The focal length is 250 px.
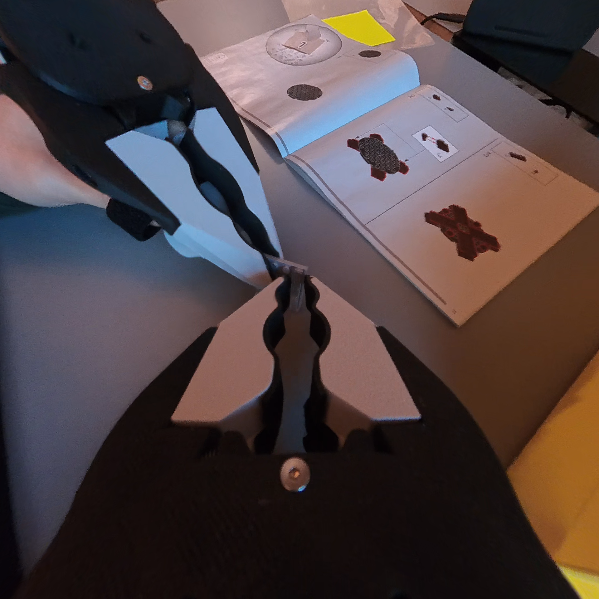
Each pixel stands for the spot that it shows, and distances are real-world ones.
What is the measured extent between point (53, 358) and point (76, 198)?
0.101m

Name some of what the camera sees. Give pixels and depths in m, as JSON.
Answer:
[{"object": "desk", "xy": [97, 324], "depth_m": 0.168}]

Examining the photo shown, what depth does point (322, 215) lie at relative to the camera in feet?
0.659

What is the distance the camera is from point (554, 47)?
27.9 cm

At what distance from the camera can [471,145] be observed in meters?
0.227

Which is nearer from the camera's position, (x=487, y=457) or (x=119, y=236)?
(x=487, y=457)

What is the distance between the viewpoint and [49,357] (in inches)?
6.26

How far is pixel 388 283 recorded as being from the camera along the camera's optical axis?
0.580 feet

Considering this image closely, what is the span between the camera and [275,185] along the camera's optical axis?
21.3 cm

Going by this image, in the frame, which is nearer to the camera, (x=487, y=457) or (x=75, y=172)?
(x=487, y=457)

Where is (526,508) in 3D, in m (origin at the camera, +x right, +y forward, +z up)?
(0.094, 0.104, -0.086)

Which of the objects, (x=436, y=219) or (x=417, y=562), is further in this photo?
(x=436, y=219)

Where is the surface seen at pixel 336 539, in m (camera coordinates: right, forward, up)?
(0.006, 0.042, -0.040)

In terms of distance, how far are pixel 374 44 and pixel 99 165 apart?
35.6 cm

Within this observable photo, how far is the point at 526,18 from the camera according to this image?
27.1 centimetres

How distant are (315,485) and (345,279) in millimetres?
142

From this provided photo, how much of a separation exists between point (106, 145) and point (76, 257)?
12.7 cm

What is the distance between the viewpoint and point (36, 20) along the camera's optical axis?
90 mm
